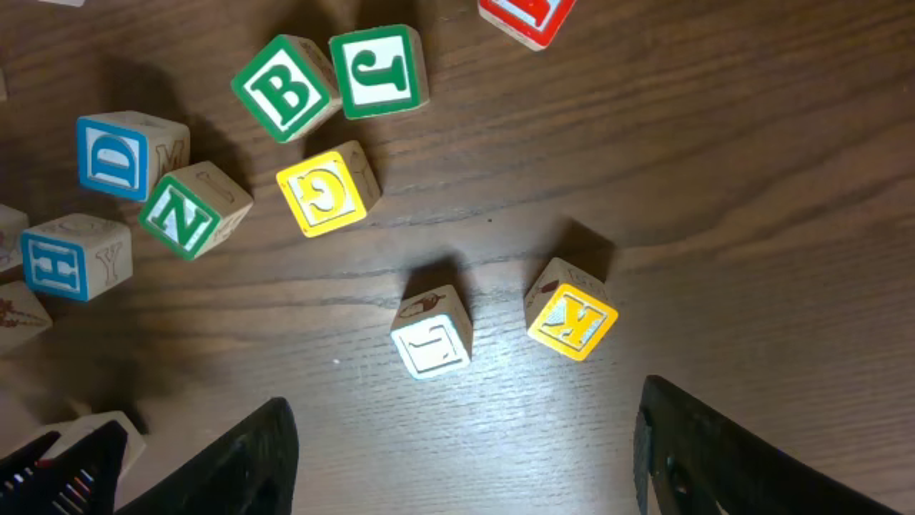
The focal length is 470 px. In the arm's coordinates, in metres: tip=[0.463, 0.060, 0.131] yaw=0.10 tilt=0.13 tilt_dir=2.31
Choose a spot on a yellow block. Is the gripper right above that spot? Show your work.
Yellow block: pixel (574, 322)
Spot straight below the gripper: (476, 237)
Offset right in the picture ~ 0.044 m
Offset up in the picture ~ -0.030 m
Picture right, in the arm's axes = (cos(yaw), sin(yaw)) = (cos(0.10), sin(0.10)) = (0.995, 0.100)
Picture up, in the arm's axes = (-sin(yaw), cos(yaw)) = (-0.100, 0.995)
Move = offset right * picture right + offset up * picture up = 0.044 * (0.995, 0.100) + (-0.030) * (-0.100, 0.995) = (0.047, -0.025) m
Target = tip + move = (0.463, 0.060) + (0.047, -0.025) = (0.510, 0.035) m
Length of the move = sqrt(0.047**2 + (-0.025)**2) = 0.053 m
Lined up (within 0.02 m)? 0.053 >= 0.02, so no
